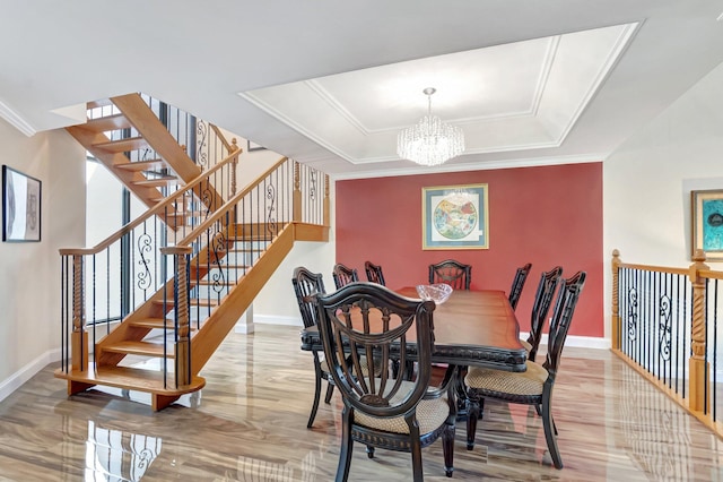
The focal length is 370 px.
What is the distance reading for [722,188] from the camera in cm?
412

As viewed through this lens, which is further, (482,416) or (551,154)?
(551,154)

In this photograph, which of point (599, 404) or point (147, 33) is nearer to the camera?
point (147, 33)

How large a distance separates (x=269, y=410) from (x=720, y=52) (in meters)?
3.65

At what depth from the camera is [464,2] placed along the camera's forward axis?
1.71 meters

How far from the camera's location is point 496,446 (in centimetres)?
222

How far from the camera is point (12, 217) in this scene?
315 centimetres

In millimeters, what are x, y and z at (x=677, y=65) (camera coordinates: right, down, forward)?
(1951, -1085, 2303)

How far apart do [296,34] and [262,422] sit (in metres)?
2.43

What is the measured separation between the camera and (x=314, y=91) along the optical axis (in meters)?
3.49

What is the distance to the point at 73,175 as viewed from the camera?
4141 millimetres

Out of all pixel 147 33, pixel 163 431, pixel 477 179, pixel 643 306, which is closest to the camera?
pixel 147 33

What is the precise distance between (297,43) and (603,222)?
13.8 ft

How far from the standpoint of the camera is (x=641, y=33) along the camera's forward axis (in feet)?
6.47

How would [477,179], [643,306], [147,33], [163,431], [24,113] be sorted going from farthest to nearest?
1. [477,179]
2. [643,306]
3. [24,113]
4. [163,431]
5. [147,33]

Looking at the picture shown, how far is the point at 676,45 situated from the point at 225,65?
2.60m

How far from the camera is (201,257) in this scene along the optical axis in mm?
4660

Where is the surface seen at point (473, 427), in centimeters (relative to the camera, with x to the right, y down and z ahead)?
(66, 109, 218)

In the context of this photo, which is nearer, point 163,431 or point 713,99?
point 163,431

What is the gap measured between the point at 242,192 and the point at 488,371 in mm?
2847

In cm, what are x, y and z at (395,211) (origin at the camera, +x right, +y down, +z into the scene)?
(50, -43, 536)

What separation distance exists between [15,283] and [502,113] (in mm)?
4993

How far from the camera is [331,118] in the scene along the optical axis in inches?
159
